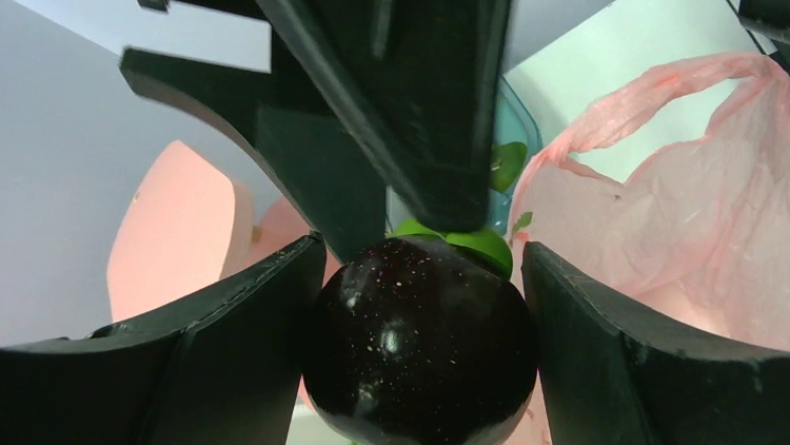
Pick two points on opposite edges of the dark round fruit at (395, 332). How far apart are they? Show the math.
True size ≈ 5.9 cm
Endpoints: (302, 332), (535, 332)
Size in the image = 535 - 302 = 233 px
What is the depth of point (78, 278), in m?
0.56
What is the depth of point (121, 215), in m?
0.62
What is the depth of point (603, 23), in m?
0.64
